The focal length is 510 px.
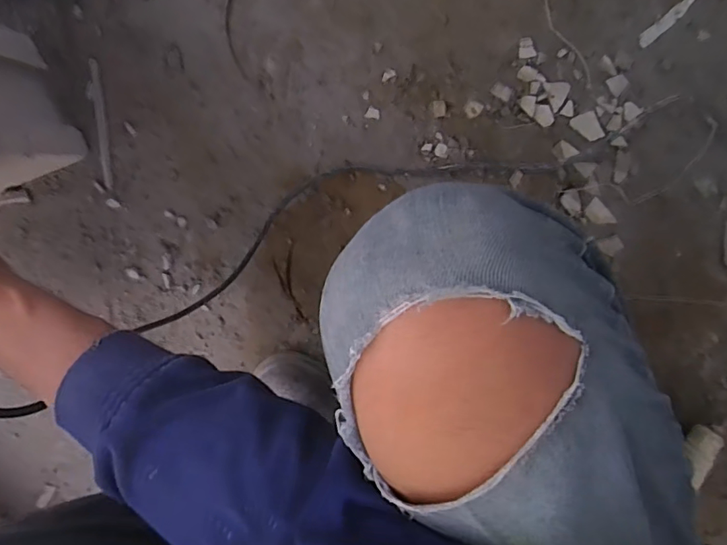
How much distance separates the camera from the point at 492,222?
0.202 m

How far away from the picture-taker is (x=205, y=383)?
11.52 inches

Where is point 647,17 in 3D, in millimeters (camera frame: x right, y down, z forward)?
(323, -290, 572)

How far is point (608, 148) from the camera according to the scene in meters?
0.596

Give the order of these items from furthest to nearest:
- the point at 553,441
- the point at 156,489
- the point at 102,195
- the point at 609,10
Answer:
the point at 102,195 > the point at 609,10 > the point at 156,489 > the point at 553,441

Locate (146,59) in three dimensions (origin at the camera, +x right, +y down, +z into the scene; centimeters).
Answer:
(-25.2, -24.7, 60.0)

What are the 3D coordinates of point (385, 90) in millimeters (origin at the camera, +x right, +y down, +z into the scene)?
(26, -209, 586)

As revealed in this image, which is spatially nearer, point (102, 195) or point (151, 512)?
point (151, 512)

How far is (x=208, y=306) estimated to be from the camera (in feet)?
2.146

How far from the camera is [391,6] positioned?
0.569m

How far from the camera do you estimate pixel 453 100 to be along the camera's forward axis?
0.573 meters

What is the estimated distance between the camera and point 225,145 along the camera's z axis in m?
0.618

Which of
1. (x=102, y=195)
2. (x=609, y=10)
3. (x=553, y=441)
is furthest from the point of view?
(x=102, y=195)

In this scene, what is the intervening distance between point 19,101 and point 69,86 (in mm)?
61

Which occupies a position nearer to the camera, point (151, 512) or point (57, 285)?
point (151, 512)

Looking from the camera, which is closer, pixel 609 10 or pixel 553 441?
pixel 553 441

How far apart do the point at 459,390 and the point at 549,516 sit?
62mm

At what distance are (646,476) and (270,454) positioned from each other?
178 mm

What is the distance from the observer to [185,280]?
64.7cm

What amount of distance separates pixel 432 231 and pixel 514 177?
420mm

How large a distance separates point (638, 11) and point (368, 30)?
307 millimetres

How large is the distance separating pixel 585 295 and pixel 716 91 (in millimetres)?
528

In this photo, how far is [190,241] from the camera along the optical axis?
2.096 feet
